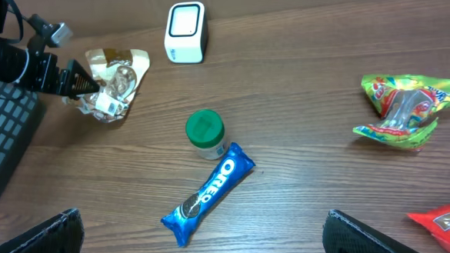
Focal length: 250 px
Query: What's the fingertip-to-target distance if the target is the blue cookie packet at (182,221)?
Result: 33.5 centimetres from the fingertips.
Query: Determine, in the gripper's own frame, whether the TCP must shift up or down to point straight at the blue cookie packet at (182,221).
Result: Move down.
